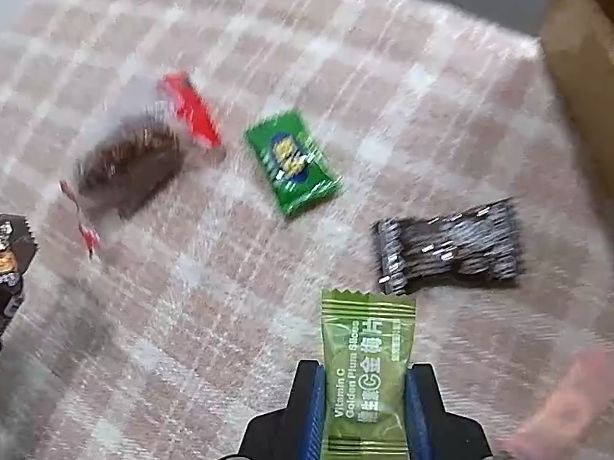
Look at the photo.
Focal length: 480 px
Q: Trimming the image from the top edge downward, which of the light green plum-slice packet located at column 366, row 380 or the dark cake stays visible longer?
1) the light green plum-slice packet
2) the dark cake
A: 1)
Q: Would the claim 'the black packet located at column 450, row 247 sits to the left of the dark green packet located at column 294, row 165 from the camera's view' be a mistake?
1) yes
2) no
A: 1)
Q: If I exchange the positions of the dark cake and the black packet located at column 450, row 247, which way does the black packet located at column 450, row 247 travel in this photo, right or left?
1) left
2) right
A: 1)
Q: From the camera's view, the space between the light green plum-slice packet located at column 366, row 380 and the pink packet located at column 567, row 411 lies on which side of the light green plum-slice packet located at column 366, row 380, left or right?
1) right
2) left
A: 1)
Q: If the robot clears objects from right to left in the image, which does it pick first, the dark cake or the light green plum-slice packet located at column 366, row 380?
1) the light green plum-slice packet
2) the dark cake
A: 1)
